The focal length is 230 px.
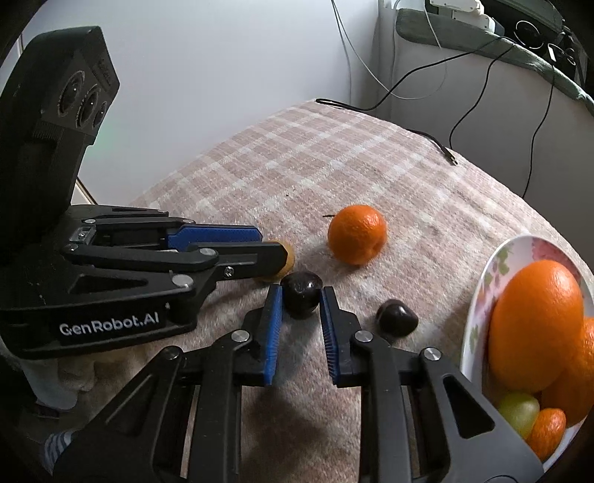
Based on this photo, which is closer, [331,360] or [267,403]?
[331,360]

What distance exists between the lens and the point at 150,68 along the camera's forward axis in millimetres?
165

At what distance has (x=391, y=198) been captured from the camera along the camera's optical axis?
0.18 m

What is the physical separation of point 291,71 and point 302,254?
1.008 ft

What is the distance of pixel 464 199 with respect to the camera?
17.2 cm

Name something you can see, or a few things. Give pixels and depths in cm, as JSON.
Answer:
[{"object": "dark plum-like fruit", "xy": [301, 295], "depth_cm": 11.8}, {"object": "loose orange", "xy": [357, 233], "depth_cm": 12.8}]

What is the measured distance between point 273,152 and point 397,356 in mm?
220

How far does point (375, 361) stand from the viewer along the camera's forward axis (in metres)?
0.06

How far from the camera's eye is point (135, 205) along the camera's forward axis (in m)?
0.21

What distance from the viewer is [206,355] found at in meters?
0.07

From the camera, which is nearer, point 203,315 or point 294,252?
point 203,315

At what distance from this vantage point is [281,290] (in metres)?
0.12

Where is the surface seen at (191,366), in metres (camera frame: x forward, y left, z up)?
(0.063, 0.036, -0.045)

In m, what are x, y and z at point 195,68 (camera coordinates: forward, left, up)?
(0.204, 0.124, 0.202)

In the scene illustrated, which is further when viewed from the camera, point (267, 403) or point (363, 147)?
point (363, 147)

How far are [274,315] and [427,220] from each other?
0.14 m

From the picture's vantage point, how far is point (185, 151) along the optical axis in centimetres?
26.3

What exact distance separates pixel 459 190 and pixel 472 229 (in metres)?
0.05
